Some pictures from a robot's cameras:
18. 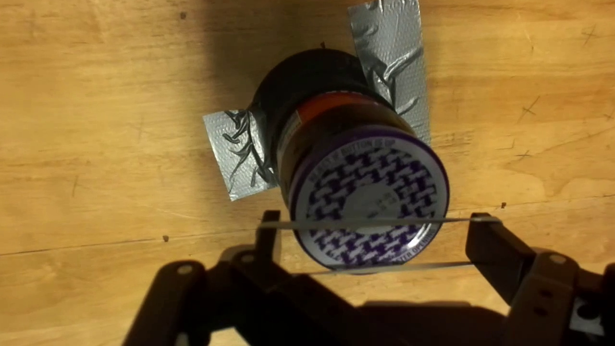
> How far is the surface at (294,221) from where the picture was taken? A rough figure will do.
About 15 centimeters.
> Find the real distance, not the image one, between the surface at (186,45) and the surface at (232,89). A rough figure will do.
About 4 centimeters.
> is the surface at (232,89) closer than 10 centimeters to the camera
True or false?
False.
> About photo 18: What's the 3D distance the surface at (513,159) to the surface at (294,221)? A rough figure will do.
About 23 centimeters.
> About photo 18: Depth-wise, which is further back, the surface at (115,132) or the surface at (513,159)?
The surface at (513,159).
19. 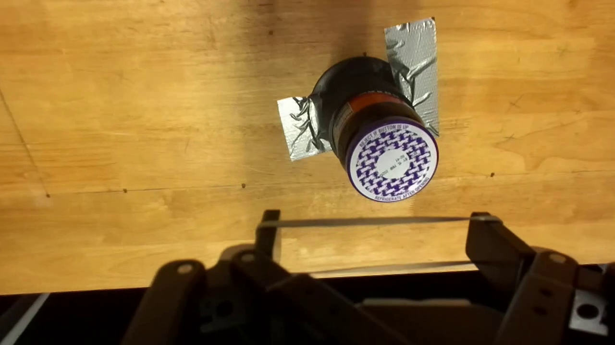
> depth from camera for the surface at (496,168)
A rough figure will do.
About 41 centimeters.
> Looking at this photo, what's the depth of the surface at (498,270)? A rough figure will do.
About 13 centimeters.
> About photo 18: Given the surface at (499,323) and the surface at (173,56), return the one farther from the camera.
The surface at (173,56).
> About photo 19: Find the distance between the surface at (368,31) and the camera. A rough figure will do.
About 34 centimeters.
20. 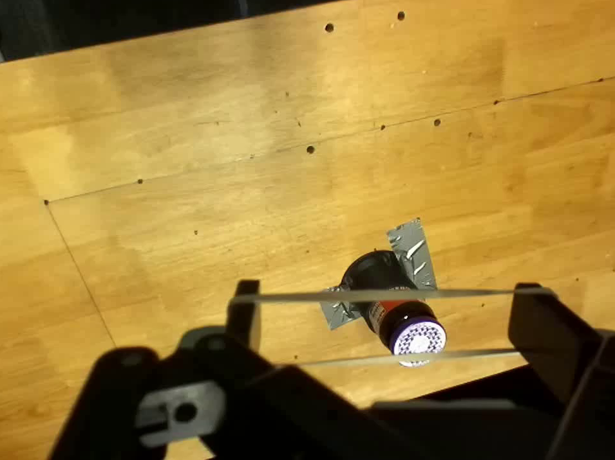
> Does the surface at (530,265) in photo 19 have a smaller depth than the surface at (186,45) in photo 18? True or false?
True.
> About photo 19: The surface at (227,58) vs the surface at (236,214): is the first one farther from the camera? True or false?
False.
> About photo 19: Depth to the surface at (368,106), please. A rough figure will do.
About 27 centimeters.
